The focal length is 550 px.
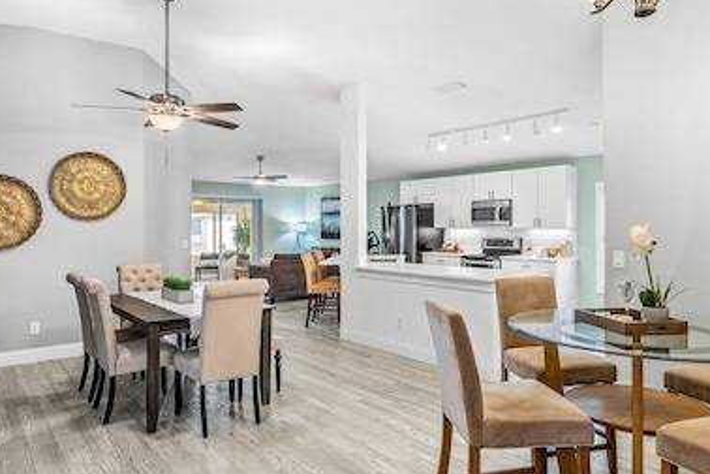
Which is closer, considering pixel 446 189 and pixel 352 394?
pixel 352 394

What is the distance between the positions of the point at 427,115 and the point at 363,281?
7.63 feet

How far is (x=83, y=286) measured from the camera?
359 centimetres

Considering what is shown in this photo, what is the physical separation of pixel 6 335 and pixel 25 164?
1527 millimetres

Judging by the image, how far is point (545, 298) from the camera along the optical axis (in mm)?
3084

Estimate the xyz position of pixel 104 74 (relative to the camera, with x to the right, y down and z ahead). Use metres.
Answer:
(-2.43, -1.57, 5.39)

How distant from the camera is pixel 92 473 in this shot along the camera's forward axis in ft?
9.09

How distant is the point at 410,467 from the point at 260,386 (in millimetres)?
1408

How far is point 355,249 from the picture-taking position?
18.8 feet

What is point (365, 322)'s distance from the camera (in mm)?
5646

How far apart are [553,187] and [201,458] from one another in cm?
620

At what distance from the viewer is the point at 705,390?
240 cm

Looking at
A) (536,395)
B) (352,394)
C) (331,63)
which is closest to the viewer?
(536,395)

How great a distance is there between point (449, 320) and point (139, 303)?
297 cm

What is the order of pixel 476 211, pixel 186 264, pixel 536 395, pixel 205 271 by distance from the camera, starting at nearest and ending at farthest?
pixel 536 395, pixel 186 264, pixel 476 211, pixel 205 271

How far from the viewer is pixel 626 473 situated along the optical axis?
2700 millimetres

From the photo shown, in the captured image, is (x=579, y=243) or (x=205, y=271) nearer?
(x=579, y=243)

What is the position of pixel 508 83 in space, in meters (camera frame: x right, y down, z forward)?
(1.49, -1.48, 5.29)

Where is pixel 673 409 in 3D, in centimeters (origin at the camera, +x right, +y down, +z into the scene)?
(134, 73, 226)

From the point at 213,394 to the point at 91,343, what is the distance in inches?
36.2

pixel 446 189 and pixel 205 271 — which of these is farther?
pixel 205 271

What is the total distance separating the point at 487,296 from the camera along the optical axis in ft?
14.2

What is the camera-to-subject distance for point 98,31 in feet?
16.7
